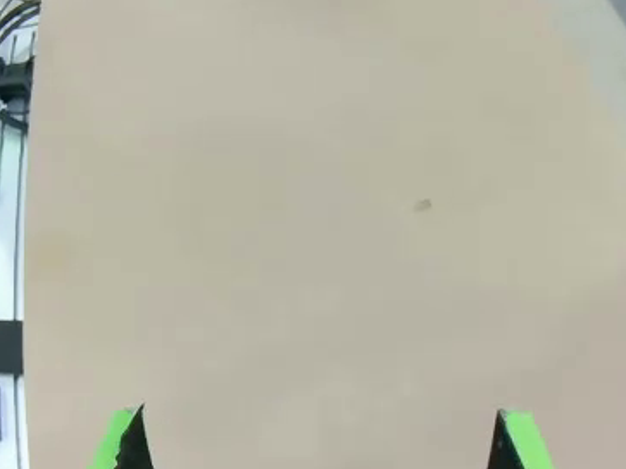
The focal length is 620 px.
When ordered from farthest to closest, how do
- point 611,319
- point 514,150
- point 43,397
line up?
point 514,150 → point 611,319 → point 43,397

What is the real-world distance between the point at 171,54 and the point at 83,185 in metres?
0.175

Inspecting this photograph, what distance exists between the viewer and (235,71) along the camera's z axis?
61.4 cm

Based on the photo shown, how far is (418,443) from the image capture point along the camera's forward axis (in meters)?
0.455

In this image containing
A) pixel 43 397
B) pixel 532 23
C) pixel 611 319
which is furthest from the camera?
pixel 532 23

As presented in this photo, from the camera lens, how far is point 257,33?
642 millimetres

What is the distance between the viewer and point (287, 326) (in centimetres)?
49.3

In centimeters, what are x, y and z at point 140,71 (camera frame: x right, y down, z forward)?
(-17.5, -16.7, 60.9)

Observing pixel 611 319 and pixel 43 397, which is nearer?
pixel 43 397

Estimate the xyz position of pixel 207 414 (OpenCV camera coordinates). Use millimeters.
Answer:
(-79, 137, 457)

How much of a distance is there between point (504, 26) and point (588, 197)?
0.231 m

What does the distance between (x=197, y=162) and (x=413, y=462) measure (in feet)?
1.045

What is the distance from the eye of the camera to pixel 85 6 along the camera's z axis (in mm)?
655

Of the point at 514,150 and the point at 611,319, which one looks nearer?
the point at 611,319

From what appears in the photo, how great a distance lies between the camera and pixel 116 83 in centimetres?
60.1

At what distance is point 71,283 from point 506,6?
568 millimetres

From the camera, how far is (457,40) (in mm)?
655

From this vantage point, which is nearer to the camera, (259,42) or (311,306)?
(311,306)

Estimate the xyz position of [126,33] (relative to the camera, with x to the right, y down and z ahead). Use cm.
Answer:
(-20.0, -21.9, 63.6)

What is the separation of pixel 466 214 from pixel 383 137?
108 mm

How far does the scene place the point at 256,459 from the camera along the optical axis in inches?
17.43

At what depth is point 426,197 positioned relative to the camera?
0.557m

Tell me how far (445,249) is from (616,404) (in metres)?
0.202
